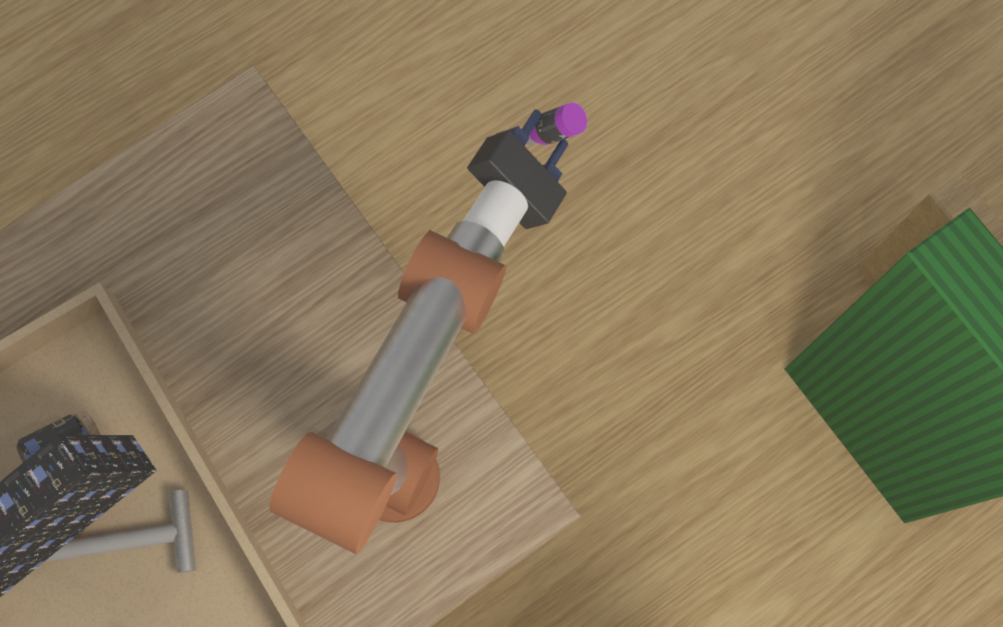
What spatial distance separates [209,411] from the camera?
1.937 meters

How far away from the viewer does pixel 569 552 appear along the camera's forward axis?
2492 millimetres

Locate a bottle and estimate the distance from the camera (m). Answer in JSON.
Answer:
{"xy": [559, 125], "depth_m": 1.788}

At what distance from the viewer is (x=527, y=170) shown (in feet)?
5.783

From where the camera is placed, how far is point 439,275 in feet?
5.431

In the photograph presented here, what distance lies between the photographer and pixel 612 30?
2.724 meters

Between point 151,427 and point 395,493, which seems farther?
point 151,427

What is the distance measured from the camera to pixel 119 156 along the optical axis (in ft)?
6.637

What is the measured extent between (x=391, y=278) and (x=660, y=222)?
0.811 metres

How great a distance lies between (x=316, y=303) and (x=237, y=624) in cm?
45.8

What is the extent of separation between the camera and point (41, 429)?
1.831 metres

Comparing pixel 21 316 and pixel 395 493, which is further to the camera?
pixel 21 316

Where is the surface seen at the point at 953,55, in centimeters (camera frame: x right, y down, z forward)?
(89.1, -50.9, 271.1)

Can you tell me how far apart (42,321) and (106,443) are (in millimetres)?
261

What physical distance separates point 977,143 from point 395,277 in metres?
1.308

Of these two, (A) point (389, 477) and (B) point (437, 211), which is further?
(B) point (437, 211)

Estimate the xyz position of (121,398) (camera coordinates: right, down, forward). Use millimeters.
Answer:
(-536, 120, 1938)

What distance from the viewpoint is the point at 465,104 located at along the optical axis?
8.823 feet
